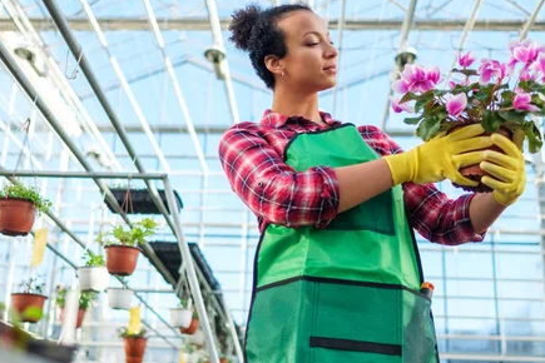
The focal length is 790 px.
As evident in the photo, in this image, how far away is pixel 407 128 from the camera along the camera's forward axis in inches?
588

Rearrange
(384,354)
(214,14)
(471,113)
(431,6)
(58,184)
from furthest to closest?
(58,184) > (431,6) > (214,14) > (471,113) > (384,354)

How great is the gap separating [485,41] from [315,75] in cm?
1153

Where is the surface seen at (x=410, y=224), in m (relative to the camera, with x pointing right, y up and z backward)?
(0.26, -0.08, -1.48)

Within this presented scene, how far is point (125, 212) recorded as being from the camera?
6.78m

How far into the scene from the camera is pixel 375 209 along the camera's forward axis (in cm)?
131

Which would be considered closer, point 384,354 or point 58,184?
point 384,354

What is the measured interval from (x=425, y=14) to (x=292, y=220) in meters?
10.4

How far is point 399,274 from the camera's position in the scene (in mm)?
1247

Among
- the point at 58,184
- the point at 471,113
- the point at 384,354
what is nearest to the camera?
the point at 384,354

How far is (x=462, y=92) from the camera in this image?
1.43 metres

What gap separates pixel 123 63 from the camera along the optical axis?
12.8 metres

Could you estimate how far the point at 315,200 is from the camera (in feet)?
3.93

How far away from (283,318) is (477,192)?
1.48ft

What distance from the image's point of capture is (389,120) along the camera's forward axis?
14.2 m

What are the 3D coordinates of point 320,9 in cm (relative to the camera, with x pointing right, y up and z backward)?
(64, 231, -1053)

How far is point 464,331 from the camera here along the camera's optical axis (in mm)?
14997

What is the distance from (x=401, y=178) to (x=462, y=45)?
9.94 meters

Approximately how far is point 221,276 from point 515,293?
569 cm

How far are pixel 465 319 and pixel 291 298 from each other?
14503mm

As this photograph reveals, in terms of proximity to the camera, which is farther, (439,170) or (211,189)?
(211,189)

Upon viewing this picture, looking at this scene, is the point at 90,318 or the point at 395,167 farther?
the point at 90,318

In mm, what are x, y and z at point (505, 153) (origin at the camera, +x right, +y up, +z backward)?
(396, 48, -1351)
